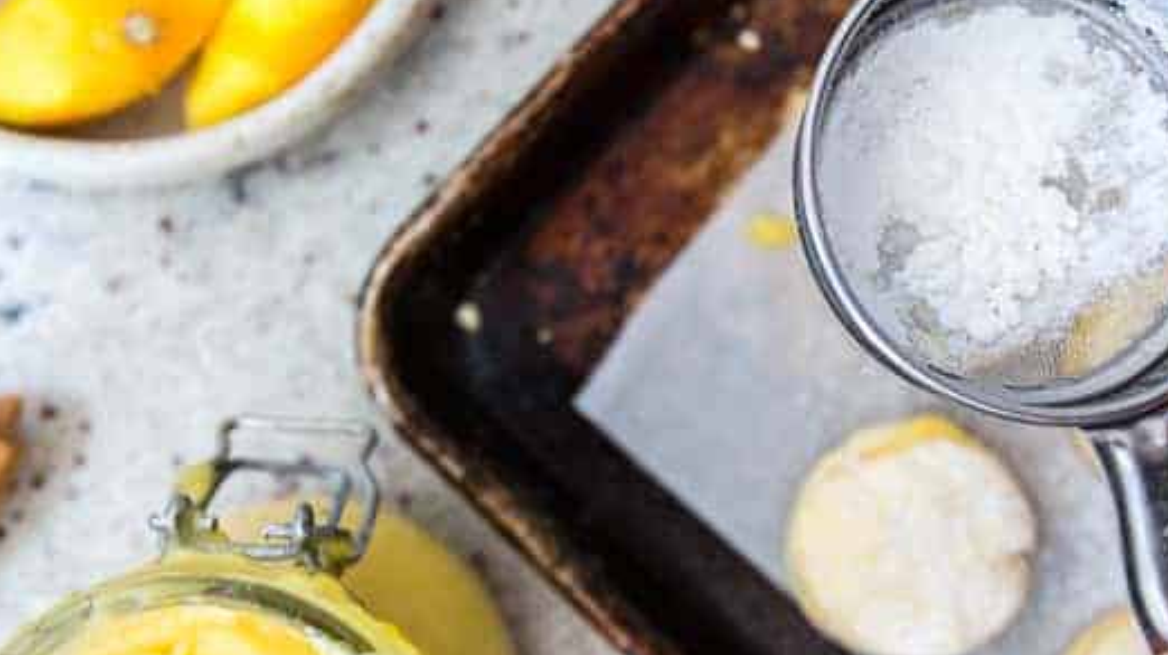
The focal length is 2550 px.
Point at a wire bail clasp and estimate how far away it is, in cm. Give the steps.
Pixel: (309, 510)
Edge pixels: (155, 517), (374, 483)
Apparent span = √((374 − 155)² + (517 − 483)²) = 222 px
Real span ≈ 3.8 cm
Depth = focal length × real span ÷ apparent span = 2550 × 3.8 ÷ 222 = 43.6 cm
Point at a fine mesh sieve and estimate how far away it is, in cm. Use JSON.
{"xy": [1061, 229], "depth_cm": 40.2}
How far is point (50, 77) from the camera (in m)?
0.47
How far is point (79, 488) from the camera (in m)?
0.50
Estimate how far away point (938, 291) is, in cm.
40.6
